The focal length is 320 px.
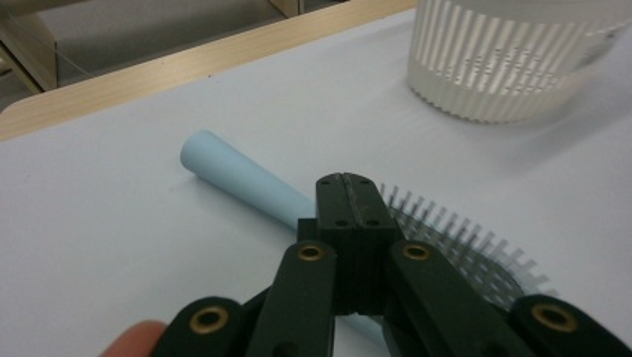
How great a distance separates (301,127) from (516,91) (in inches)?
6.15

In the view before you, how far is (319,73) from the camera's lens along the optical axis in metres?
0.307

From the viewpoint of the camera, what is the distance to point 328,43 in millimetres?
340

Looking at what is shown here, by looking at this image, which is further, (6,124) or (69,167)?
(6,124)

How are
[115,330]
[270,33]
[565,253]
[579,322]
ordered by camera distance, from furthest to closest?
[270,33] > [565,253] > [115,330] > [579,322]

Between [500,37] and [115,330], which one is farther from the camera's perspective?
[500,37]

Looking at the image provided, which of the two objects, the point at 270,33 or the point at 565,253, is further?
the point at 270,33

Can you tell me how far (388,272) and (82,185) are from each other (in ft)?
0.802

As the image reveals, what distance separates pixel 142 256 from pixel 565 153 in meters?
0.302

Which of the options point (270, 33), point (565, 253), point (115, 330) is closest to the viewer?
point (115, 330)

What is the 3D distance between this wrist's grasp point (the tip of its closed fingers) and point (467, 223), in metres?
0.125

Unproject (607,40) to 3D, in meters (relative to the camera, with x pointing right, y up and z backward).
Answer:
(0.183, 0.087, -0.202)

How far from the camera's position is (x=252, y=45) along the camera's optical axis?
38.0 centimetres

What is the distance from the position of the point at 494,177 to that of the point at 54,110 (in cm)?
40.2

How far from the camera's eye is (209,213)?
0.213m

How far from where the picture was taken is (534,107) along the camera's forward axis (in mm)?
238

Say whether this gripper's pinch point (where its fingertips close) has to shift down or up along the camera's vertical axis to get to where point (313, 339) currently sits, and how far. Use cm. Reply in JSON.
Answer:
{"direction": "down", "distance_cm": 1.8}

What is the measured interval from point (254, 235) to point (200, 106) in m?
0.142

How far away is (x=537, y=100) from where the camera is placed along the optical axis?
0.231m

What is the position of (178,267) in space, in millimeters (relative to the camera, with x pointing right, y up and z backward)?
(-81, -52, -190)

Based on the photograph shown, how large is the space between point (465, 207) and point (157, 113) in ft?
0.840

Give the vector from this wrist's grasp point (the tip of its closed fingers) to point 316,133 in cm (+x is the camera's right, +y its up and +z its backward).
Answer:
(-0.9, 4.4, -14.4)

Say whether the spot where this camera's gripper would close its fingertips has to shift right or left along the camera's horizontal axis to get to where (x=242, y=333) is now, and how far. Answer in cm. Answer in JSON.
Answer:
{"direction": "left", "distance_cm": 2.3}

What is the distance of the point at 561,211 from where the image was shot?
209 mm

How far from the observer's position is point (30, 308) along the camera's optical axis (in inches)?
6.98

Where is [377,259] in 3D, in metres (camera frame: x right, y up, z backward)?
(0.015, -0.020, -0.081)

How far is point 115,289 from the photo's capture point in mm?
182
